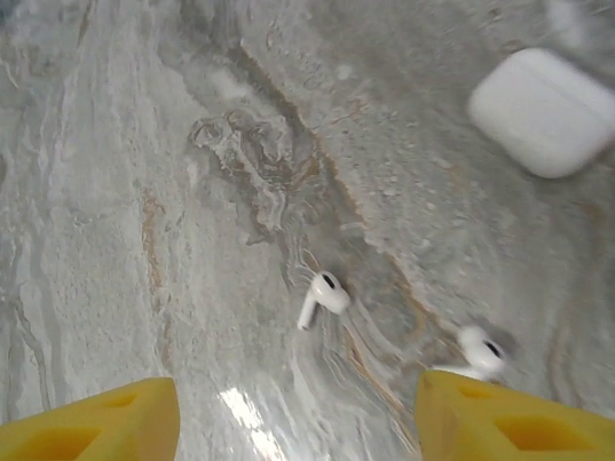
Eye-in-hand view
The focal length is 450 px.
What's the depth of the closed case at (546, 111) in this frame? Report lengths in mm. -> 196 millimeters
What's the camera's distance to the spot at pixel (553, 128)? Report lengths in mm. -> 194 millimeters
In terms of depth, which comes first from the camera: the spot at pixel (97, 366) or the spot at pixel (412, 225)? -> The spot at pixel (412, 225)
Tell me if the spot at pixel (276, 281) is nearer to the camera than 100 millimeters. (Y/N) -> N
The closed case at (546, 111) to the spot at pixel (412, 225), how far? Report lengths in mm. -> 78 millimeters
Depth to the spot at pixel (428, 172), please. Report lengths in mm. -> 230 millimeters
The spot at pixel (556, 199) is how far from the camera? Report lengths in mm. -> 203 millimeters
